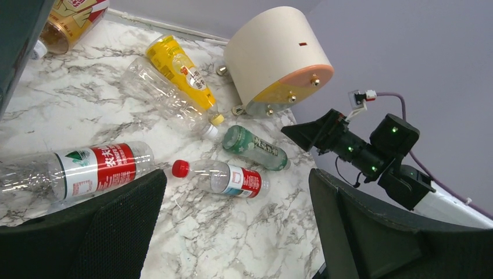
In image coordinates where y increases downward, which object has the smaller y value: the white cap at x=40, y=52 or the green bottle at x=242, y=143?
The white cap
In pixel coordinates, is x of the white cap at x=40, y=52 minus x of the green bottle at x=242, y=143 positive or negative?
Negative
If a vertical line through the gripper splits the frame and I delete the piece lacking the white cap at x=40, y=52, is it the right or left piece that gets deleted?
Right
